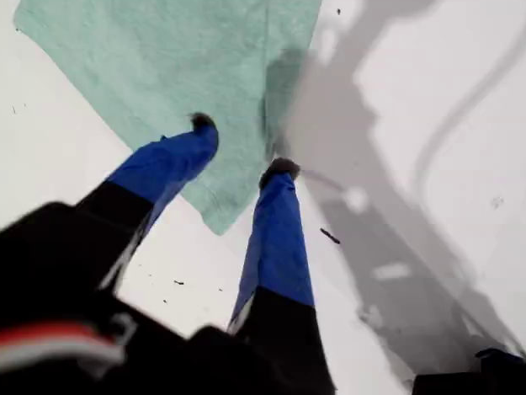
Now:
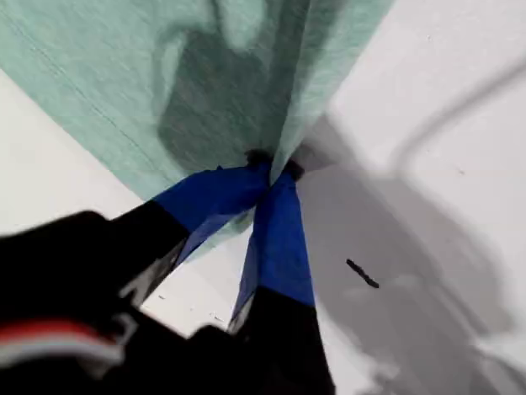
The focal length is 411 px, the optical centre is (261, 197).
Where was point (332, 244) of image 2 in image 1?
[332, 217]
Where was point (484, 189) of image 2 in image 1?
[399, 165]
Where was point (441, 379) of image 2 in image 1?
[412, 311]
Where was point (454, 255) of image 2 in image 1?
[396, 209]
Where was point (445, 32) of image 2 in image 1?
[364, 92]
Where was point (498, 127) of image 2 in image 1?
[396, 131]
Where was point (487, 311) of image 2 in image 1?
[423, 245]
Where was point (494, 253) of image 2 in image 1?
[415, 203]
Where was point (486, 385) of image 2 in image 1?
[440, 308]
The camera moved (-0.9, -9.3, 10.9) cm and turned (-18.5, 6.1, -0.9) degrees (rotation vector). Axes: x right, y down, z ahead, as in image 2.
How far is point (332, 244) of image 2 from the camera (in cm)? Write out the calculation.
In image 1: (332, 217)
Lens distortion: small
With the camera's turn undone = (332, 217) rotated by (18.5, -6.1, 0.9) degrees = (290, 83)
Parallax in y = 83 - 244 = -161 px
Pixels from centre = 83 - 197 = -114 px
Depth = (focal length · move down - pixels from centre · move ahead) / parallax = (411 · (-9.3) - (-114) · 10.9) / (-161) = (-3822.3 - (-1242.6)) / (-161) = -2579.7 / (-161) = 16.0 cm
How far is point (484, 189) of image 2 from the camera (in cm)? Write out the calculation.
In image 1: (399, 165)
Lens distortion: small
With the camera's turn undone = (399, 165) rotated by (18.5, -6.1, 0.9) degrees = (362, 28)
Parallax in y = 28 - 189 = -161 px
Pixels from centre = 28 - 197 = -169 px
Depth = (focal length · move down - pixels from centre · move ahead) / parallax = (411 · (-9.3) - (-169) · 10.9) / (-161) = (-3822.3 - (-1842.1)) / (-161) = -1980.2 / (-161) = 12.3 cm
